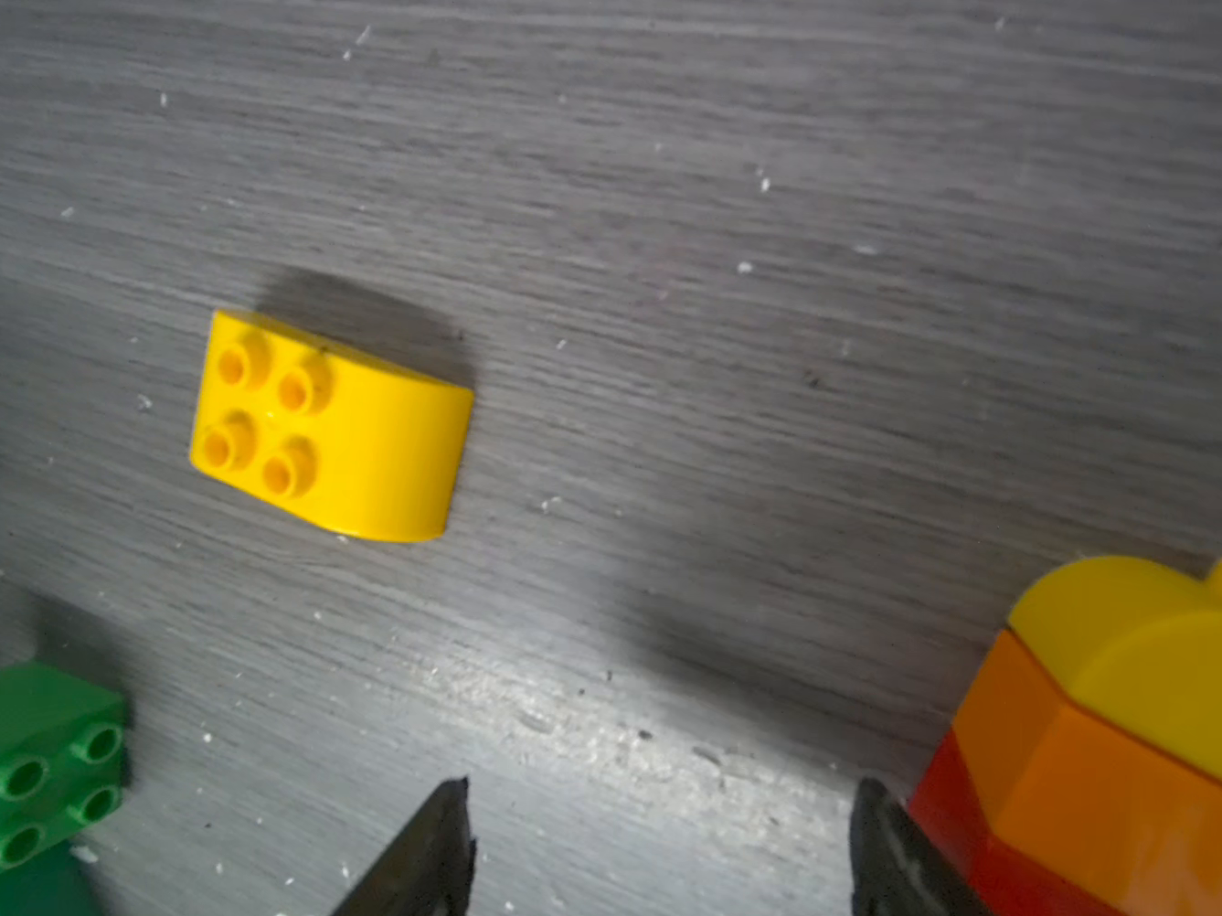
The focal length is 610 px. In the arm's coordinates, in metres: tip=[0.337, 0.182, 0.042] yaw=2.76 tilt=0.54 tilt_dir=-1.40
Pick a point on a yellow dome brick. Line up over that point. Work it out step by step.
Yellow dome brick: at (327, 428)
Where the gripper would land: (717, 731)
Error right in the image ≈ -0.073 m
Error up in the image ≈ 0.055 m
Image right, in the arm's axes = (cos(yaw), sin(yaw)) = (cos(2.76), sin(2.76)) = (-0.928, 0.372)
Image up, in the arm's axes = (-sin(yaw), cos(yaw)) = (-0.372, -0.928)
Move = error right · image right + error up · image up = -0.073 · (-0.928, 0.372) + 0.055 · (-0.372, -0.928) = (0.047, -0.078) m
Goal = tip + move = (0.337, 0.182) + (0.047, -0.078) = (0.384, 0.104) m
Length of the move = √(0.047² + (-0.078)²) = 0.091 m
Lined up before the move (within 0.02 m)? 0.091 ≥ 0.02, so no
